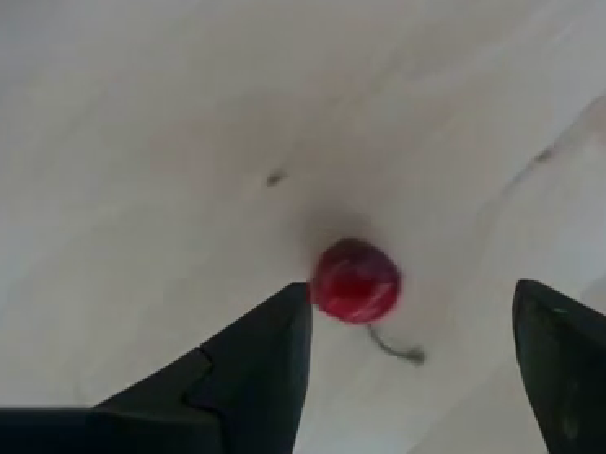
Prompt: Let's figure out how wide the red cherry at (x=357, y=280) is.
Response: 0.024 m or so.

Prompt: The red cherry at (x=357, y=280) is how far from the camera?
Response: Estimated at 0.141 m.

